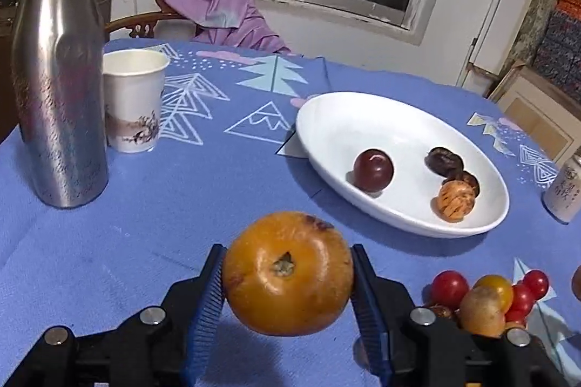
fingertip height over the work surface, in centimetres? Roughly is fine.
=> About 9 centimetres
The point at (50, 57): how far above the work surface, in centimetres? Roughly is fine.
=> About 12 centimetres
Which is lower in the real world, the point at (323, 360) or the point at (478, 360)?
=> The point at (323, 360)
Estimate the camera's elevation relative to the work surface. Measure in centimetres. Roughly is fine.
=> About 20 centimetres
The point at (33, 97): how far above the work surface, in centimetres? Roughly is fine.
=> About 10 centimetres
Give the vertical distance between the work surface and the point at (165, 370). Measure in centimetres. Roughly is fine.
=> About 12 centimetres
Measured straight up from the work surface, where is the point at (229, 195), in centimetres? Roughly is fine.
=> About 0 centimetres
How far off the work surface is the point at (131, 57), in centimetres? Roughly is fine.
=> About 7 centimetres
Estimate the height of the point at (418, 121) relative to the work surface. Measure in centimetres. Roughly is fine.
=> About 2 centimetres
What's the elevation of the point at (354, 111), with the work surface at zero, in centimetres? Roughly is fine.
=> About 2 centimetres
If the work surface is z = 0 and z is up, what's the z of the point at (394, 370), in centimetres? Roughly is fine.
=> About 13 centimetres
